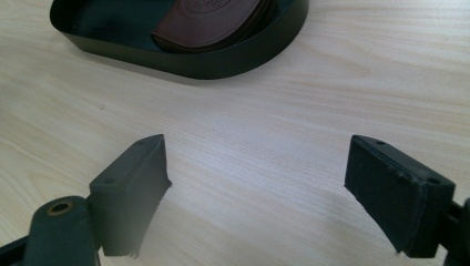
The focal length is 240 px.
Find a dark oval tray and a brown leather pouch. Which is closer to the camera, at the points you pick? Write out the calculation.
Dark oval tray: pixel (108, 26), depth ≈ 27.9 cm
Brown leather pouch: pixel (204, 24), depth ≈ 18.5 cm
Comparison: 18.5 < 27.9
Answer: brown leather pouch
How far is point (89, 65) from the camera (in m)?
0.256
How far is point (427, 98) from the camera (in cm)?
14.5
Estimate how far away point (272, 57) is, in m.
0.189
